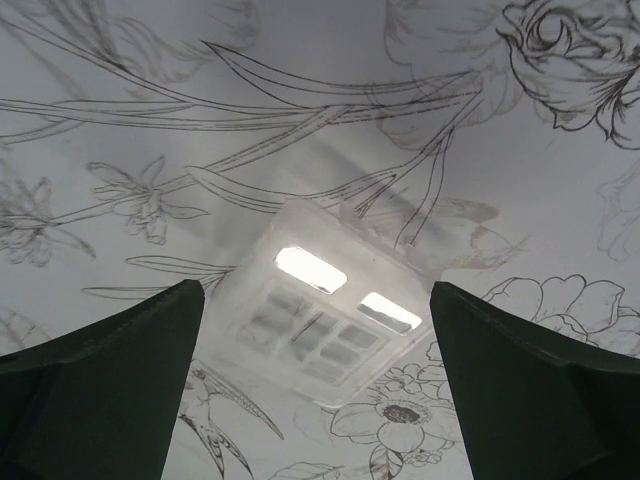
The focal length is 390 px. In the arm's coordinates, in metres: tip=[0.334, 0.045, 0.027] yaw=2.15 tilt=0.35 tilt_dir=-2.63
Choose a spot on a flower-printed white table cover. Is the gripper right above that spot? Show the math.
Flower-printed white table cover: pixel (472, 124)
Going straight down, the gripper lands at: (304, 255)
Gap right in the picture ≈ 0.062 m
Gap up in the picture ≈ 0.056 m
Picture right, in the arm's axes = (cos(yaw), sin(yaw)) = (cos(2.15), sin(2.15)) = (-0.547, 0.837)
Picture up, in the arm's axes = (-sin(yaw), cos(yaw)) = (-0.837, -0.547)
Move = gap right · picture right + gap up · picture up = 0.062 · (-0.547, 0.837) + 0.056 · (-0.837, -0.547) = (-0.081, 0.021) m
Goal = tip + move = (0.334, 0.045) + (-0.081, 0.021) = (0.253, 0.066) m
Distance to move = √((-0.081)² + 0.021²) = 0.084 m
Lined up (within 0.02 m)? 0.084 ≥ 0.02, so no
